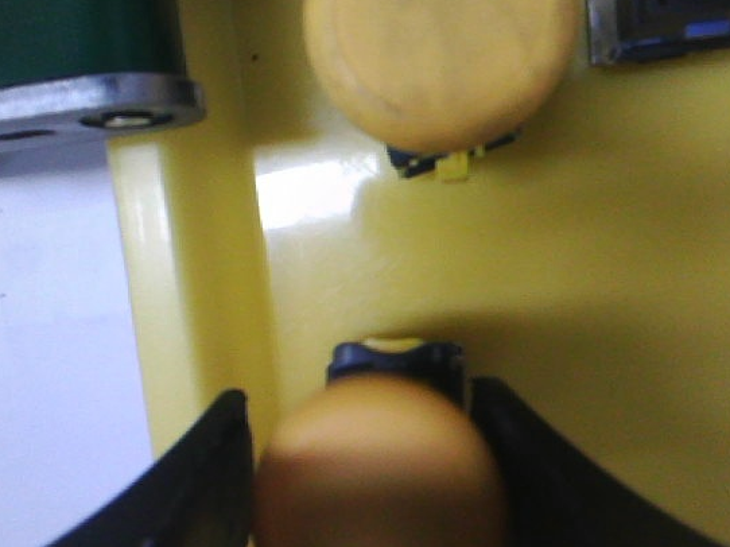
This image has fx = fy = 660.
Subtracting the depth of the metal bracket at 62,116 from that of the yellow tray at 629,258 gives 0.057 meters.
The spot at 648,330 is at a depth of 0.168 meters.
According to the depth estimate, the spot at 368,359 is 0.110 meters from the camera.
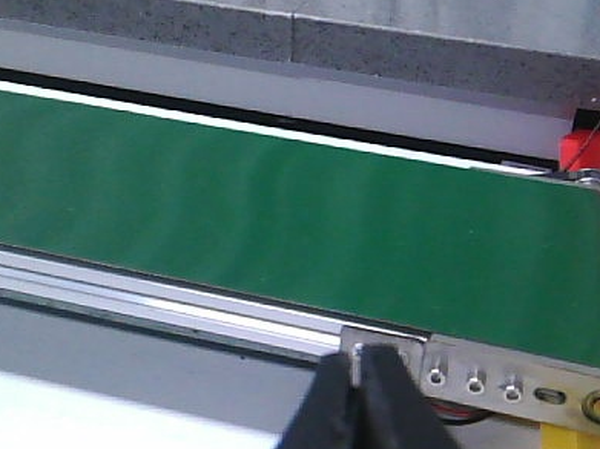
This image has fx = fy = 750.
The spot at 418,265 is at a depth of 0.331 meters.
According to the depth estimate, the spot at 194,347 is 0.387 meters from the camera.
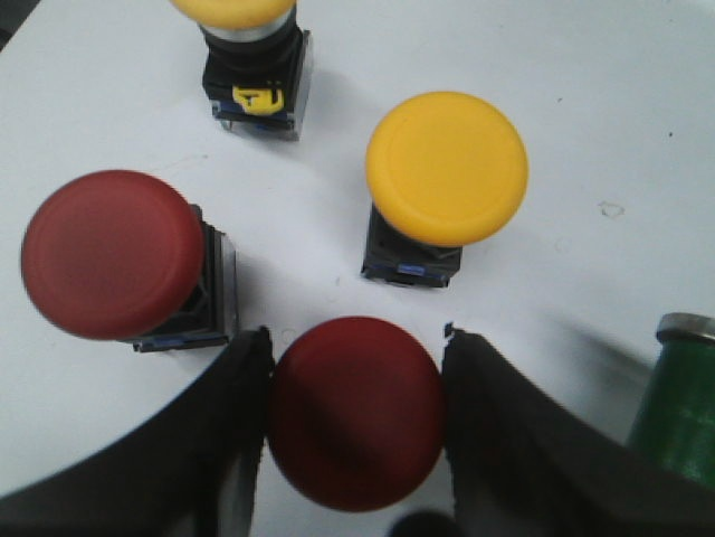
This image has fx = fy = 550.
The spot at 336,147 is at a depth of 0.208 meters.
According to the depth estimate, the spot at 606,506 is 0.060 meters from the camera.
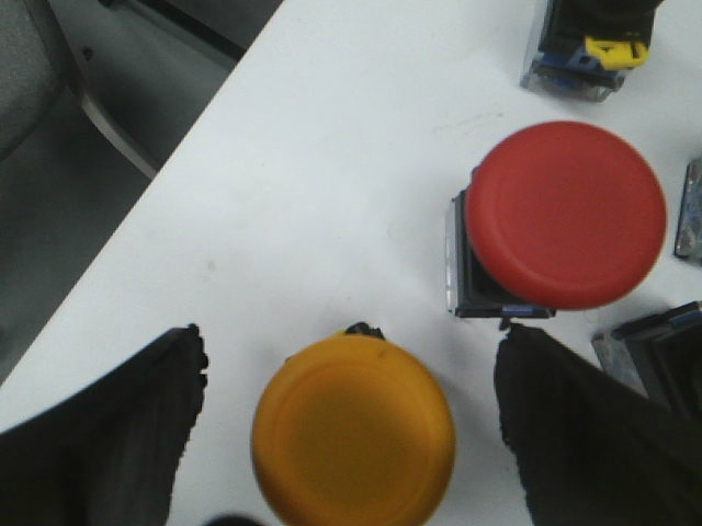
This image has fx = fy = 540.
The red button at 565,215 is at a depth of 0.105 meters.
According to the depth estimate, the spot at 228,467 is 0.172 meters from the camera.
